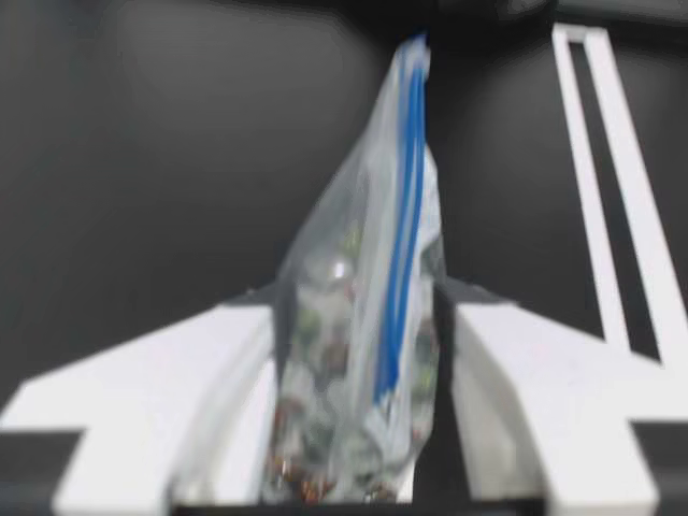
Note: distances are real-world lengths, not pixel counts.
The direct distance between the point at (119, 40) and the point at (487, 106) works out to twenty-seven centimetres.
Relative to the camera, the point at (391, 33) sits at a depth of fifty-two centimetres.
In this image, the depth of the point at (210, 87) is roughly forty-six centimetres.
